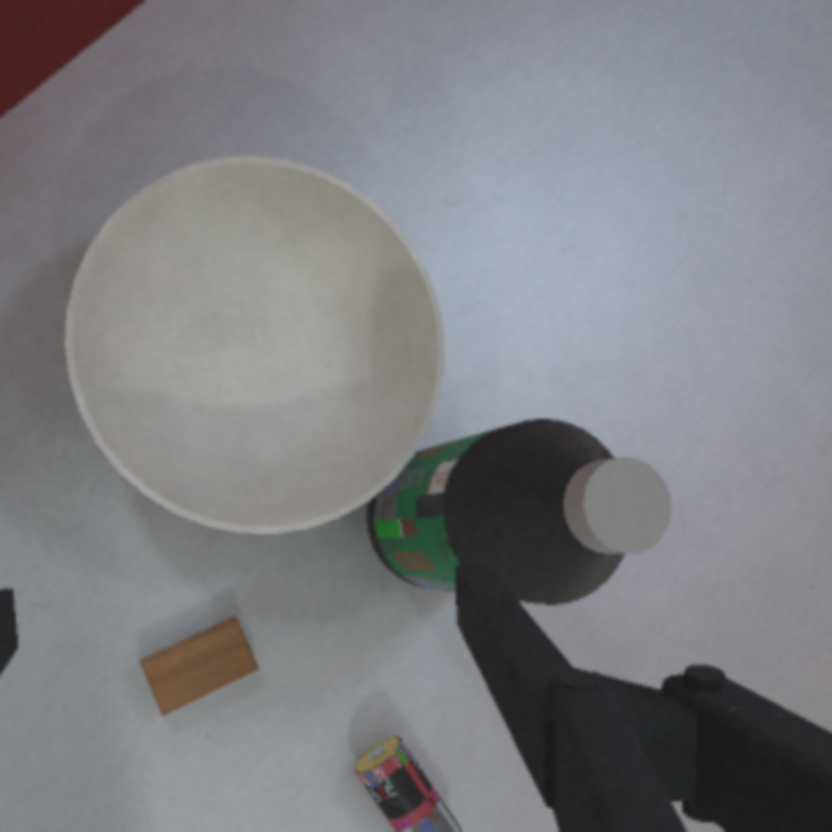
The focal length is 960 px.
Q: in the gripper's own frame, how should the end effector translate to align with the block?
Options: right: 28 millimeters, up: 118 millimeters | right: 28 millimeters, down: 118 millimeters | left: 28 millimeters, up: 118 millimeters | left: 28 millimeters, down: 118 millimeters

left: 28 millimeters, down: 118 millimeters

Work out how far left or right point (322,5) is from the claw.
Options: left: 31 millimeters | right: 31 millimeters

right: 31 millimeters

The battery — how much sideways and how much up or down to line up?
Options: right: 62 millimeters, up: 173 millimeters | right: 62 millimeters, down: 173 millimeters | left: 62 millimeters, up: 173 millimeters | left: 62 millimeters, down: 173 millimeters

right: 62 millimeters, down: 173 millimeters

